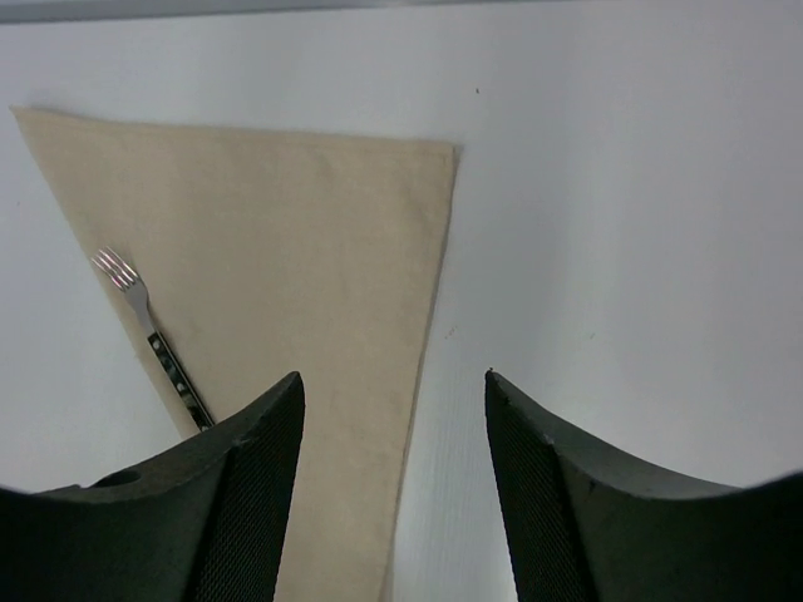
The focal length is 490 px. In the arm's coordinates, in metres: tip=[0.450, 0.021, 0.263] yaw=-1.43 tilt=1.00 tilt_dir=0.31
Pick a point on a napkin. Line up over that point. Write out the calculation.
Napkin: at (314, 276)
Going straight down, the gripper lands at: (474, 361)
Gap right in the image ~ -0.138 m
Gap up in the image ~ 0.075 m
Image right, in the arm's axes = (cos(yaw), sin(yaw)) = (cos(-1.43), sin(-1.43)) = (0.140, -0.990)
Image up, in the arm's axes = (-sin(yaw), cos(yaw)) = (0.990, 0.140)
Move = gap right * image right + gap up * image up = -0.138 * (0.140, -0.990) + 0.075 * (0.990, 0.140) = (0.055, 0.147) m
Goal = tip + move = (0.450, 0.021) + (0.055, 0.147) = (0.505, 0.168) m
Distance to move = sqrt(0.055**2 + 0.147**2) = 0.157 m
Lined up already (within 0.02 m)? 0.157 >= 0.02, so no
